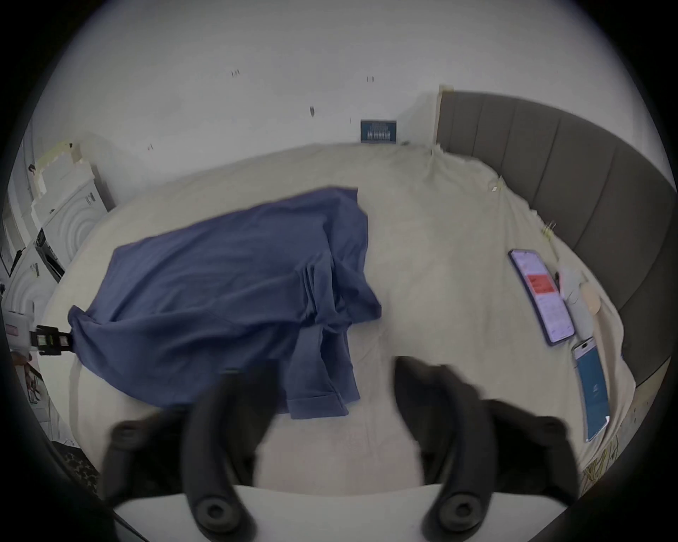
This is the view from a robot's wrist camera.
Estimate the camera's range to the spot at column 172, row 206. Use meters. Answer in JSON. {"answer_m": 0.470}
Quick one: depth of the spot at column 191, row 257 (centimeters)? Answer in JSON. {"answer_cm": 28.0}
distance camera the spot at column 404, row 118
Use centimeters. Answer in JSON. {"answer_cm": 75.4}
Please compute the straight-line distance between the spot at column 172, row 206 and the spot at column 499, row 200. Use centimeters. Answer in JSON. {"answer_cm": 90.7}
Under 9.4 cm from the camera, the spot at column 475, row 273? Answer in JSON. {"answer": false}
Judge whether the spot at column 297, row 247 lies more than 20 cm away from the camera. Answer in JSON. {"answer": true}
